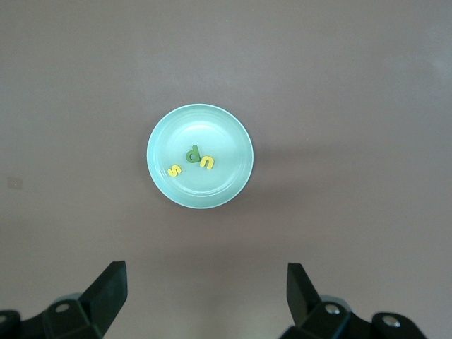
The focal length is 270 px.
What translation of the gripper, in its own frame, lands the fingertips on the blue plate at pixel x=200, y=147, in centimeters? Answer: It's 3.9 centimetres to the left, 6.1 centimetres up and 37.4 centimetres forward.
